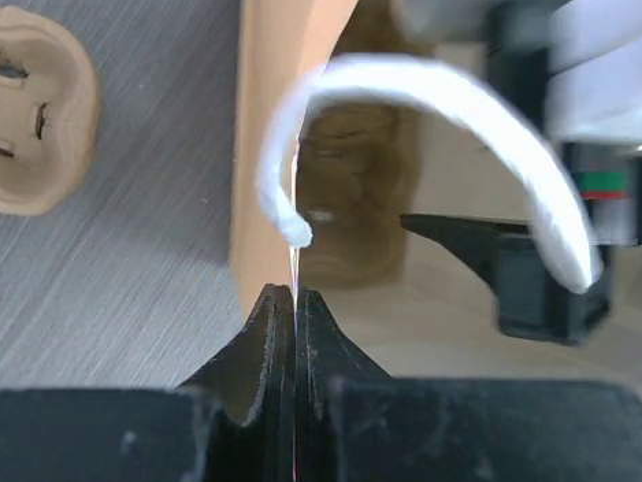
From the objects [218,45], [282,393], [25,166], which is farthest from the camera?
[218,45]

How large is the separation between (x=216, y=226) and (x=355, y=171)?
0.103m

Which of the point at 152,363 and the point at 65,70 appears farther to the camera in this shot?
the point at 152,363

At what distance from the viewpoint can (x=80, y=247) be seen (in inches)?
13.74

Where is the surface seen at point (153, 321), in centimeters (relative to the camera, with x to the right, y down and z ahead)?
(-11.6, 5.6, 37.2)

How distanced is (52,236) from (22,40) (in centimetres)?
12.7

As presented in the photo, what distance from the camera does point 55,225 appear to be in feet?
1.122

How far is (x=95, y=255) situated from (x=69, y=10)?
0.512 feet

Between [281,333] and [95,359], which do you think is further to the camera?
[95,359]

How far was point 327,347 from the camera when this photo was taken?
3.87 inches

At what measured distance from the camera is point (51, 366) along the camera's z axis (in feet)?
1.164

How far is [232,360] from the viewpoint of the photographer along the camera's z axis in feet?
0.300

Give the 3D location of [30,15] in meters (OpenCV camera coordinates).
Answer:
(-0.146, -0.113, 0.261)

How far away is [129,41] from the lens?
339mm

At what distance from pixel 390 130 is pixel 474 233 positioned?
0.197 metres

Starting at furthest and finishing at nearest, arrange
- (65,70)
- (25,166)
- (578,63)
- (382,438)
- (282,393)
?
(25,166), (65,70), (578,63), (282,393), (382,438)

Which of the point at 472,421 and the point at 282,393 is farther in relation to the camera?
the point at 282,393

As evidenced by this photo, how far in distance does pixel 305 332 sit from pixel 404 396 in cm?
7.3

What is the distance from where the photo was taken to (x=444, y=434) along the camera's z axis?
33mm

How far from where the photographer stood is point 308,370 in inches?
3.47

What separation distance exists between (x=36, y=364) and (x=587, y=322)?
34.8cm

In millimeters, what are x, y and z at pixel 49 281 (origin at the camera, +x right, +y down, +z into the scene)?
(-178, 26, 347)

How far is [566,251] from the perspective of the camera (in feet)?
0.357
